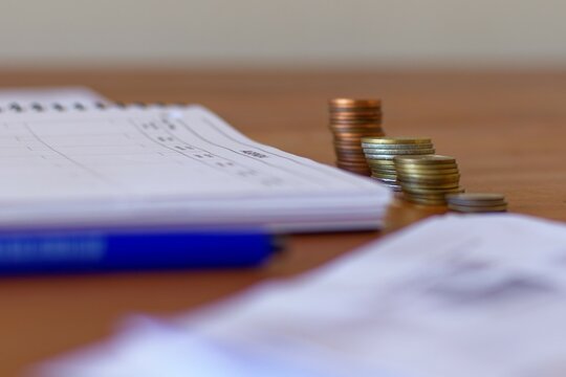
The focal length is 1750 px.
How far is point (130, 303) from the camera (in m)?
0.444
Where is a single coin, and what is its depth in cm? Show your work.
Pixel: (396, 140)
Edges: (362, 140), (431, 140)
Size in the image = 431 − 362 = 69 px
Physical size ≈ 2.3 cm
Distance = focal length × physical size ÷ size in the image = 1750 × 2.3 ÷ 69 = 58.3 cm
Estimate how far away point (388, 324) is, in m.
0.407
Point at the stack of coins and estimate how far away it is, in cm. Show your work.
Pixel: (353, 130)
Edges: (350, 171), (356, 100)
Size in the image = √((356 − 350)² + (171 − 100)²) = 71 px
Physical size ≈ 2.6 cm
Distance = focal length × physical size ÷ size in the image = 1750 × 2.6 ÷ 71 = 64.1 cm
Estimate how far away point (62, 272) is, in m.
0.457
